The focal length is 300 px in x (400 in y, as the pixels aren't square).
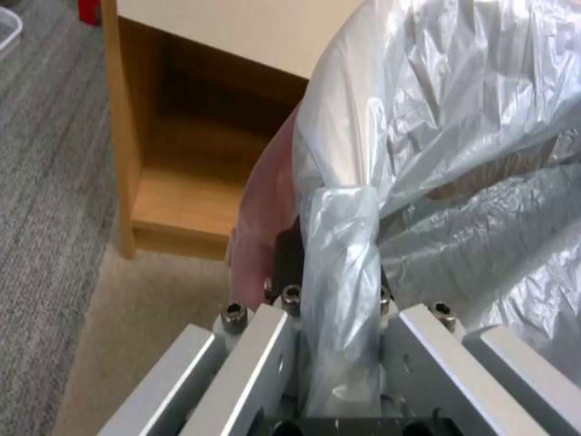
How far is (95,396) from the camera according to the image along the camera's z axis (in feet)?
1.090

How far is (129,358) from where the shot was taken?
1.188 feet

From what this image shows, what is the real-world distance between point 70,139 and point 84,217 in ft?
0.420

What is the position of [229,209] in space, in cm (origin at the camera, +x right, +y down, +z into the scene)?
(-9.1, -0.8, 44.1)

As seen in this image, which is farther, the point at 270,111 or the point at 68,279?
the point at 270,111

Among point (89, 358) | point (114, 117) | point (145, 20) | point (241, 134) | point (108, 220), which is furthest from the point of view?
point (241, 134)

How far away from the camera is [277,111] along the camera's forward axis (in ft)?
2.015

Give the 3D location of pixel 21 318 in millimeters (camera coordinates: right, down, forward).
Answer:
(-315, 89, 341)

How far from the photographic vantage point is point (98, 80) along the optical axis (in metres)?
0.572

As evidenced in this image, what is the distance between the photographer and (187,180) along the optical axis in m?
0.440

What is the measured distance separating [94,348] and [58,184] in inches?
8.23

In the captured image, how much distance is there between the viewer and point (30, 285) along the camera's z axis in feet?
1.183

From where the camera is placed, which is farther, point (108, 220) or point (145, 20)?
point (108, 220)

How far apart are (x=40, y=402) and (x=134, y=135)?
9.42 inches

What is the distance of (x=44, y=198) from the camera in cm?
42.0

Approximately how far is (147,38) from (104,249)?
8.84 inches

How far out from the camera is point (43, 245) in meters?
0.389
